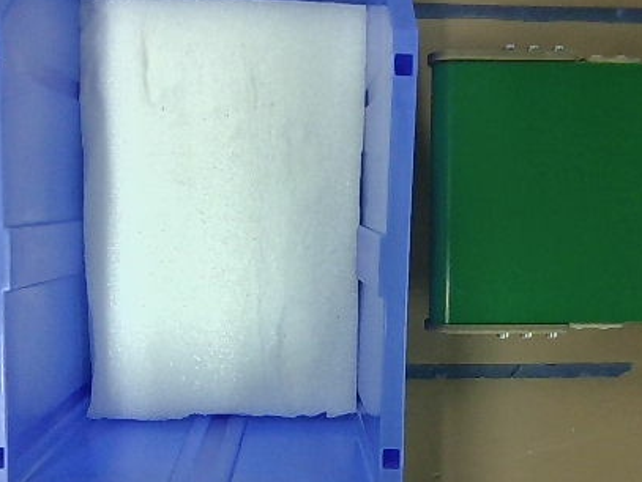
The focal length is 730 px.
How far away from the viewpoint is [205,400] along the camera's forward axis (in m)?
0.447

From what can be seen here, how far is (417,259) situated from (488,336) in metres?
0.072

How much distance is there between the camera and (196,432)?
429 mm

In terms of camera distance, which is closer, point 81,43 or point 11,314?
point 11,314

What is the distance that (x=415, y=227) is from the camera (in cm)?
47.9

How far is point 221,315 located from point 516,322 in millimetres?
175

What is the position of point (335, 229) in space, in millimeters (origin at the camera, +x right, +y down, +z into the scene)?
(9, -7, 447)

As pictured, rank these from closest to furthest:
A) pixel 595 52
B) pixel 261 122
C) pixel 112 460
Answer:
pixel 112 460 < pixel 261 122 < pixel 595 52

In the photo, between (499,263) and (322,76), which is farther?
(322,76)

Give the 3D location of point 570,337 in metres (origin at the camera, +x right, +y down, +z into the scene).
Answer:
(0.168, 0.066, 0.491)

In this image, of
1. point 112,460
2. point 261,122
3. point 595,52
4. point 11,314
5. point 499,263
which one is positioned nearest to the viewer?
point 11,314

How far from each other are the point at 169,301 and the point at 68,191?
8.7 centimetres

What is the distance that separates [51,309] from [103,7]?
181 mm

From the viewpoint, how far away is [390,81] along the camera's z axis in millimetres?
345

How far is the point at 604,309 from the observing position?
41.6 centimetres

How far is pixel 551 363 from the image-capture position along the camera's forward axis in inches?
19.33

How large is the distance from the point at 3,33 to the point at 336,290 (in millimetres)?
227

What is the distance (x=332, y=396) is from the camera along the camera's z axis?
0.452m

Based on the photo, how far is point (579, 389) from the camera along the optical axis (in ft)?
1.616

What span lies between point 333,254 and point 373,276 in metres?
0.080

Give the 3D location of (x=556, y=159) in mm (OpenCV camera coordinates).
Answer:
(132, -46, 412)

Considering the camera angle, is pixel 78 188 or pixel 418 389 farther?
pixel 418 389

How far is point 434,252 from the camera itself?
41.7cm
